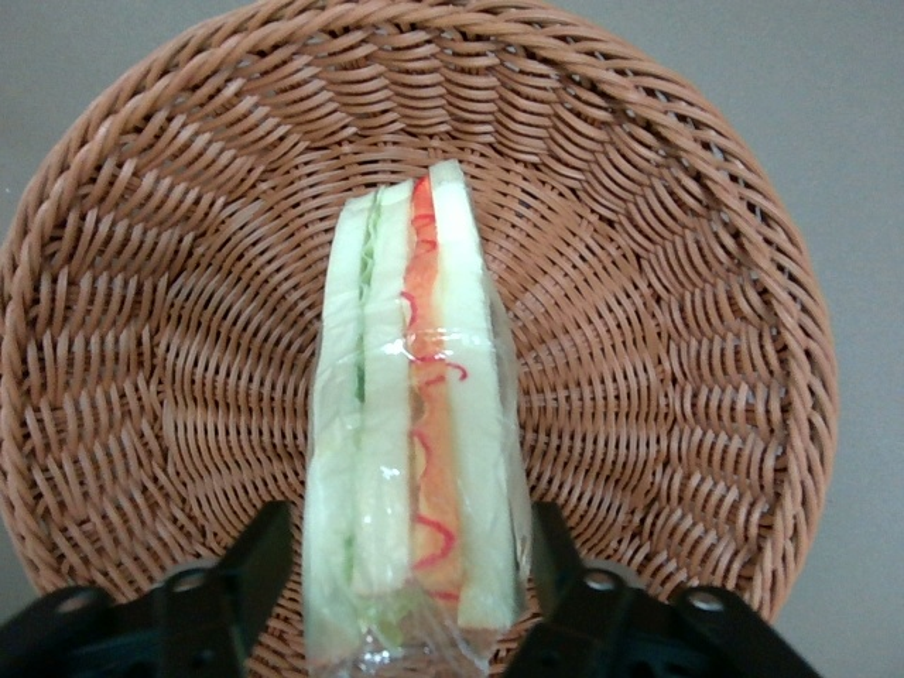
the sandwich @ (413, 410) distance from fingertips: 4.8 centimetres
